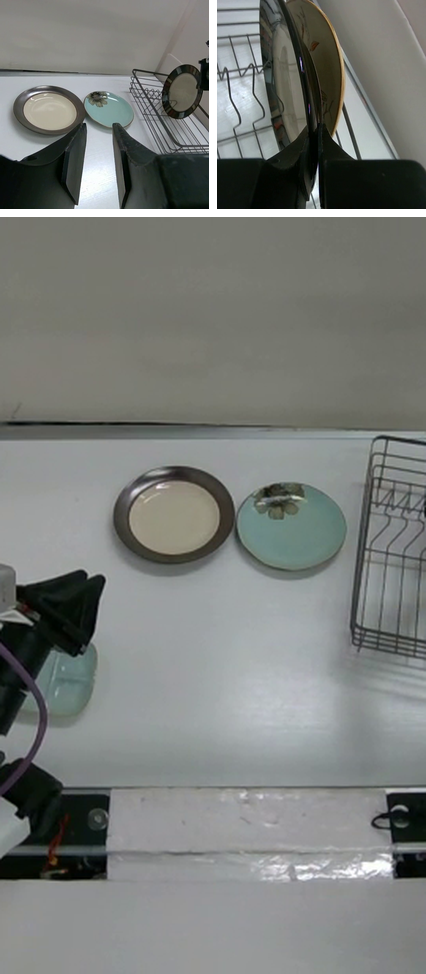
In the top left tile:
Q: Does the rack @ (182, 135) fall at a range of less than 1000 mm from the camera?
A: yes
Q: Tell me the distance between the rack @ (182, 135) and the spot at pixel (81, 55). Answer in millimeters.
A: 561 mm
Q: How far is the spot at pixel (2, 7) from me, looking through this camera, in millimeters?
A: 529 mm
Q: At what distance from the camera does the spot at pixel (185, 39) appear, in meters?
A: 0.897 m
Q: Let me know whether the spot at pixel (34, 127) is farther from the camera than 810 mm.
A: no
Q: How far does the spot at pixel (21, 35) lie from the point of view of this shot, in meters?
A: 0.609 m
